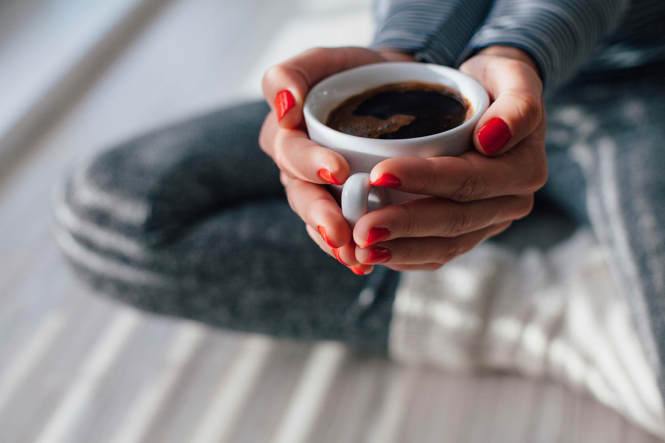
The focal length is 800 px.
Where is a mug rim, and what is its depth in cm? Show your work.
Location: (394, 141)
Endpoints: (302, 110), (489, 98)
Apparent span = √((489 − 302)² + (110 − 98)²) = 187 px
True span ≈ 8.5 cm
Depth = focal length × true span ÷ apparent span = 800 × 8.5 ÷ 187 = 36.4 cm
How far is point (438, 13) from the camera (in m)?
0.448
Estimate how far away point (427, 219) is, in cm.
34.7
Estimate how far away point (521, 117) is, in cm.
35.0
